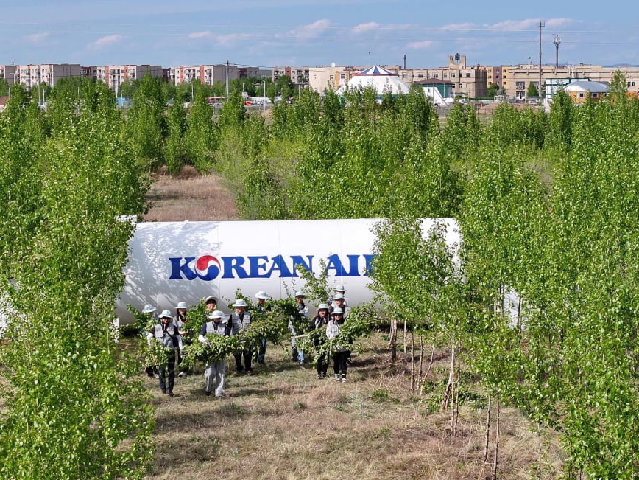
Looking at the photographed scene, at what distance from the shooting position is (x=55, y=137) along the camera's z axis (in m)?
52.8

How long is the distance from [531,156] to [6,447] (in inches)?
1656

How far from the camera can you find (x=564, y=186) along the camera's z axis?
27.2 meters

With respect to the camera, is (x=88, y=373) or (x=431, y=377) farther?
(x=431, y=377)

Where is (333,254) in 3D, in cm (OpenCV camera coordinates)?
(41, 45, 2814)

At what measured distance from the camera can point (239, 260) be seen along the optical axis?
28.0m

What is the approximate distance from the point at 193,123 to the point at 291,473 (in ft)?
180

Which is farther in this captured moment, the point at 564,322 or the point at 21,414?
the point at 564,322

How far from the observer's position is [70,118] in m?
42.0

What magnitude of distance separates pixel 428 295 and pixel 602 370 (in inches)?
298

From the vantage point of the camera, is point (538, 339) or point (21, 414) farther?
point (538, 339)

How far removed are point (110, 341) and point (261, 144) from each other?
44438mm

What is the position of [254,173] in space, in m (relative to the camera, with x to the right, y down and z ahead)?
(-3.08, -3.13, 43.76)

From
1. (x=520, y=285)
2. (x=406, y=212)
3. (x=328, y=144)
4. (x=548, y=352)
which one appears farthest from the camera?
(x=328, y=144)

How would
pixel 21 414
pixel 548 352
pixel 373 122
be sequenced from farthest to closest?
1. pixel 373 122
2. pixel 548 352
3. pixel 21 414

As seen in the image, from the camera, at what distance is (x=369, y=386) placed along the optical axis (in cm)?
2364

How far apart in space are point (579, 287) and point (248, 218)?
86.4 ft

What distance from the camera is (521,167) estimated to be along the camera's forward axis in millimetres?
29707

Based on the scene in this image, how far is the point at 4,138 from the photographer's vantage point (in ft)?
104

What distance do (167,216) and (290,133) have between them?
10721 mm

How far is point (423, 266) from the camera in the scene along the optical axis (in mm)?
21257

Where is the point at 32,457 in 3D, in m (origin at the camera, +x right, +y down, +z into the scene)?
(-3.62, 2.74, 11.60)

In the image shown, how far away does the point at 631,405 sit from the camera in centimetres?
1251
